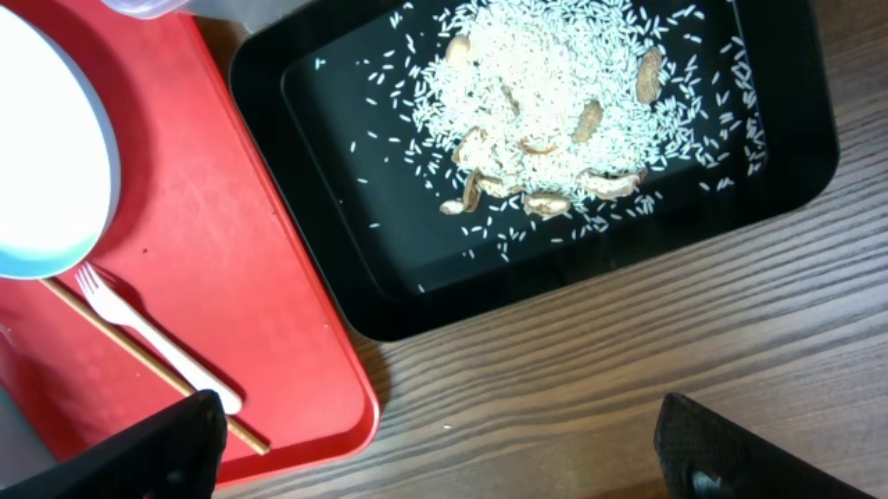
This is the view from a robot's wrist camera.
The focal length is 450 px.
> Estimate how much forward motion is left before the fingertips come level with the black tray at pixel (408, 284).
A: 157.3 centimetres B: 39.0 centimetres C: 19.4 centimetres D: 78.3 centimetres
C
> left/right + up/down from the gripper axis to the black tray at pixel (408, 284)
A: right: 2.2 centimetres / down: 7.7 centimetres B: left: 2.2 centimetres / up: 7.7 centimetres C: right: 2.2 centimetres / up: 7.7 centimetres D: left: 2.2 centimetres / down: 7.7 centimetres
D
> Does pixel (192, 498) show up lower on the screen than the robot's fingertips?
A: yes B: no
A
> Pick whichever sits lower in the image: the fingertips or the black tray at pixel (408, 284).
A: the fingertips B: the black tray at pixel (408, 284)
A
